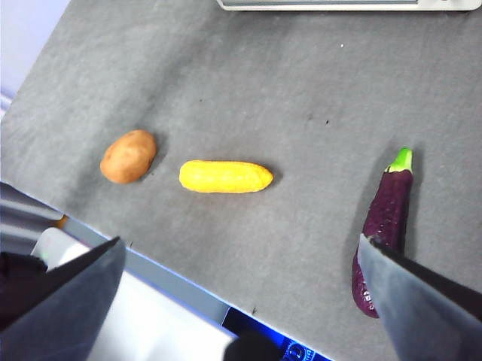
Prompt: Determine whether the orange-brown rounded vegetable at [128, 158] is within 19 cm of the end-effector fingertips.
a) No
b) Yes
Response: a

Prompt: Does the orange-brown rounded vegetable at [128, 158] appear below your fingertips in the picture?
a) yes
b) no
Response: b

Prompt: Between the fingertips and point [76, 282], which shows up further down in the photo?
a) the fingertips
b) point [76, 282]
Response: b

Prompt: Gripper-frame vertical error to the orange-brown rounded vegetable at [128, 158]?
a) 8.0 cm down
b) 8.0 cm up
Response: a

